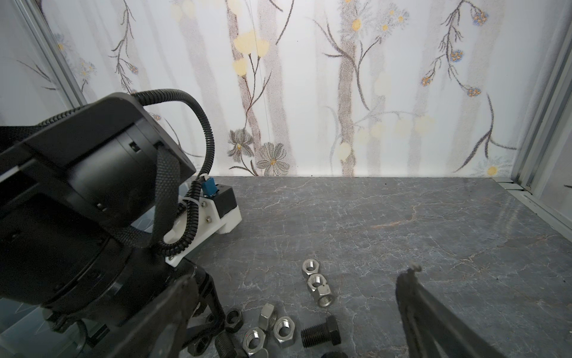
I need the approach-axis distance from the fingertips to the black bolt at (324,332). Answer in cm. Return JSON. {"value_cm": 6.0}
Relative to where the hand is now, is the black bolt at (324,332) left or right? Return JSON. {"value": "right"}
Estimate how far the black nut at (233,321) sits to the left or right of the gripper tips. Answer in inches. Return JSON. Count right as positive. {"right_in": -2.8}
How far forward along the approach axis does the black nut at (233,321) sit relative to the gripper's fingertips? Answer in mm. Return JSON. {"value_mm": 82}
